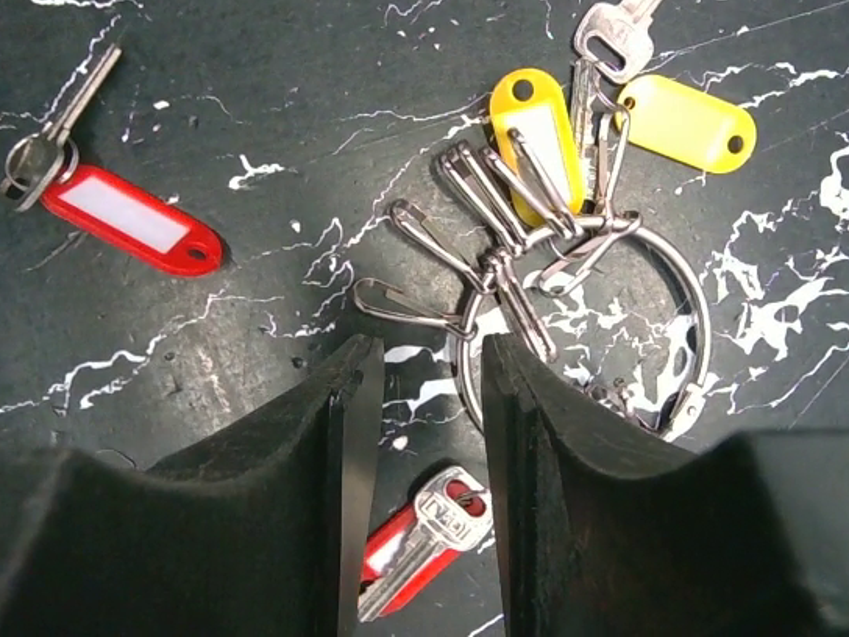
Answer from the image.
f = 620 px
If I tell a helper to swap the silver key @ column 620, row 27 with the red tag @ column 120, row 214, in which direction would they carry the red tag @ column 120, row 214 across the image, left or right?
right
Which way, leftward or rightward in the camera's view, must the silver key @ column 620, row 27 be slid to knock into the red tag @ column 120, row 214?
leftward
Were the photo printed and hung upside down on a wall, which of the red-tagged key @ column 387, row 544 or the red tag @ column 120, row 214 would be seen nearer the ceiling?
the red-tagged key
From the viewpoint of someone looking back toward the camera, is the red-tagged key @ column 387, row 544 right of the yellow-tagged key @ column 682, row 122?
yes
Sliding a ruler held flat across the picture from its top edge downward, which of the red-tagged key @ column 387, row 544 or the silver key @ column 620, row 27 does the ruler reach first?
the silver key
